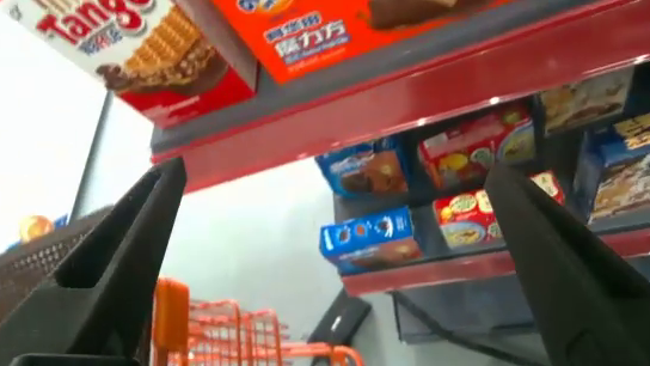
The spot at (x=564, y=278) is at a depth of 4 in.
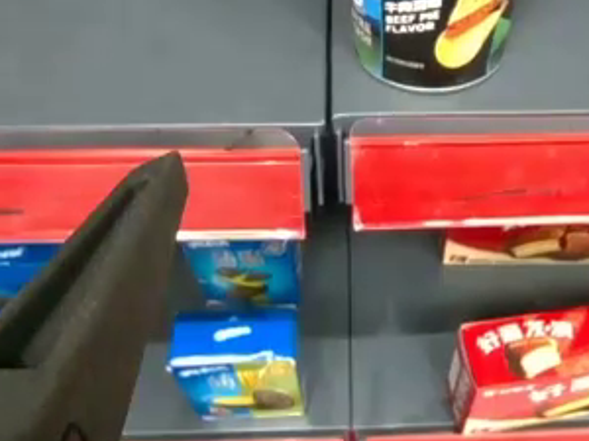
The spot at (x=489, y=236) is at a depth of 23 in.
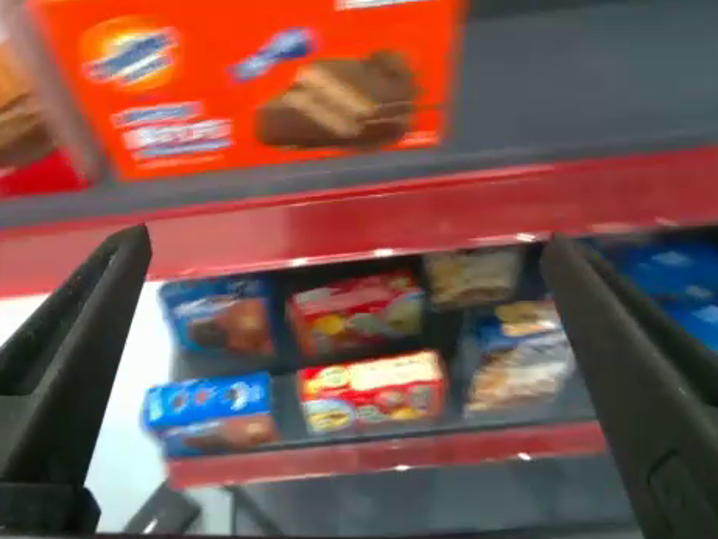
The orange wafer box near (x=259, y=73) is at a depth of 10 in.
